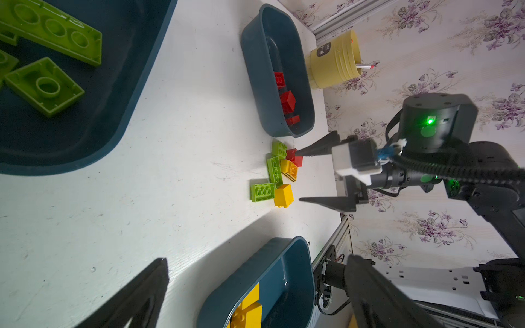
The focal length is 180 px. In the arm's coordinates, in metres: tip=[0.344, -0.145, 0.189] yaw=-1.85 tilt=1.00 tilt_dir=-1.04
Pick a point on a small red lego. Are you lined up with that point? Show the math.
Small red lego: at (283, 83)
Spot straight below the gripper: (141, 230)
Offset right in the image: about 0.276 m
Offset up in the image: about 0.297 m
Image right, in the arm's axes = (cos(yaw), sin(yaw)) = (cos(-1.85), sin(-1.85)) = (-0.276, -0.961)
Image up, in the arm's axes = (-sin(yaw), cos(yaw)) = (0.961, -0.276)
Move = offset right * image right + offset up * image up = 0.276 * (-0.276, -0.961) + 0.297 * (0.961, -0.276) = (0.209, -0.347) m
Target = tip + move = (0.344, -0.145) + (0.209, -0.347) = (0.553, -0.492) m
Length of the move = sqrt(0.209^2 + (-0.347)^2) = 0.405 m
Lined up (within 0.02 m)? 0.405 >= 0.02, so no
